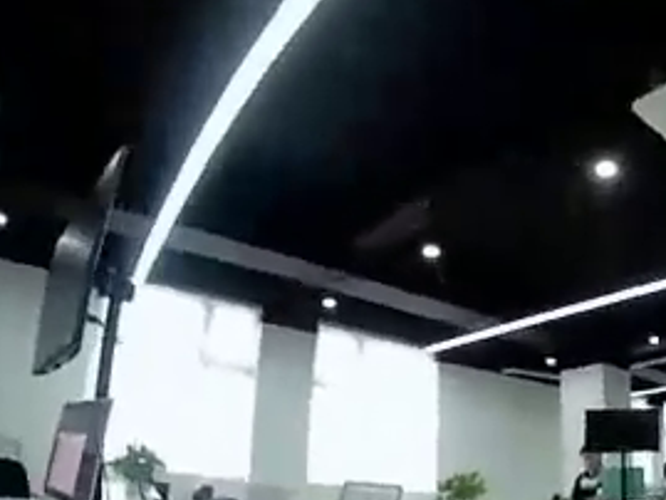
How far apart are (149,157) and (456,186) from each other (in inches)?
82.23

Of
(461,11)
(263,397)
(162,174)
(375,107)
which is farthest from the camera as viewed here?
(263,397)

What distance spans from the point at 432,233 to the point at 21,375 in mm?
3570

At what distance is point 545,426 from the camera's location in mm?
5630

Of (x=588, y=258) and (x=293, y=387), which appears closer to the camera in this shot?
(x=588, y=258)

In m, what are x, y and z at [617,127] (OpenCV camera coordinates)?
(1.569, -0.773, 2.631)

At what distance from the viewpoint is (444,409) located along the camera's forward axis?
5.350 meters

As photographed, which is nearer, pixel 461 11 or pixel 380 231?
pixel 461 11

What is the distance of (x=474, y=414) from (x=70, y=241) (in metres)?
5.194

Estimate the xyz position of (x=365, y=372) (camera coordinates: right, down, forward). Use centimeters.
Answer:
(33.0, 128.8, 540.8)

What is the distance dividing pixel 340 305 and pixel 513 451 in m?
2.581

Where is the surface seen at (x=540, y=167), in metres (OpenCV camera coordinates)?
(1.280, -0.562, 3.102)

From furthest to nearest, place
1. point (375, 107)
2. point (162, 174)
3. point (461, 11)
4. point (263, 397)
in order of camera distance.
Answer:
point (263, 397) > point (162, 174) > point (375, 107) > point (461, 11)

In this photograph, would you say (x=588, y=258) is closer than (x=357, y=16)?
No

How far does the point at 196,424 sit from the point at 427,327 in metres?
2.644

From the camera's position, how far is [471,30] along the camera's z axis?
7.624 ft

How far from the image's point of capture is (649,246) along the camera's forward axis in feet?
11.779

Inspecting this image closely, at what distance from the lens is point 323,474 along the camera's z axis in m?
4.694

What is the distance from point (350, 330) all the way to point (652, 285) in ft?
10.167

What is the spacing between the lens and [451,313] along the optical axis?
4934mm

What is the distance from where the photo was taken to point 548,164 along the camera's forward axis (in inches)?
120.34

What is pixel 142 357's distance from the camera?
4435 mm

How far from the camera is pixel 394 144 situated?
3167 mm
